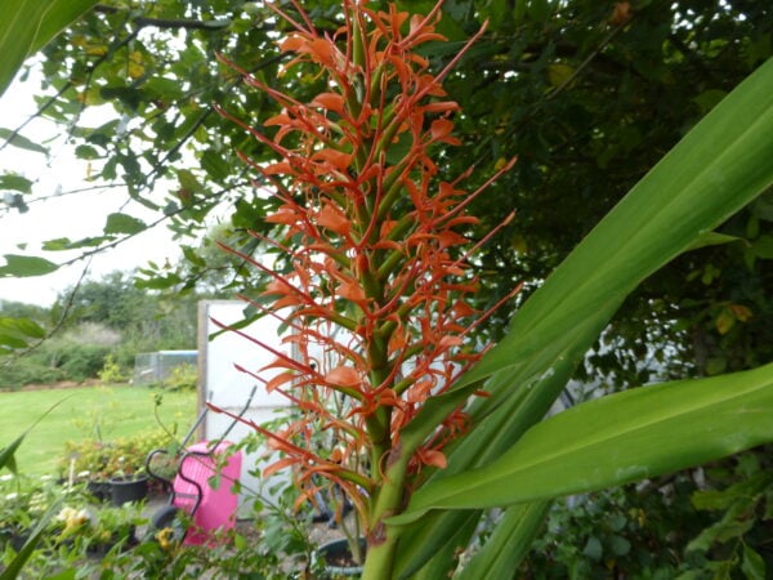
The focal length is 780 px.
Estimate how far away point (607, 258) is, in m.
1.70
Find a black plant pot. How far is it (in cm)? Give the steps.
Pixel: (115, 541)
Endpoints: (86, 552), (135, 535)
Apparent size = √((135 − 86)² + (552 − 535)²) = 52 px
Actual size ≈ 25.0 cm
Distance = focal length × actual size ÷ apparent size = 780 × 25.0 ÷ 52 = 375.0 cm
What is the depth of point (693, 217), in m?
1.67
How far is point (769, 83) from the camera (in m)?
1.66
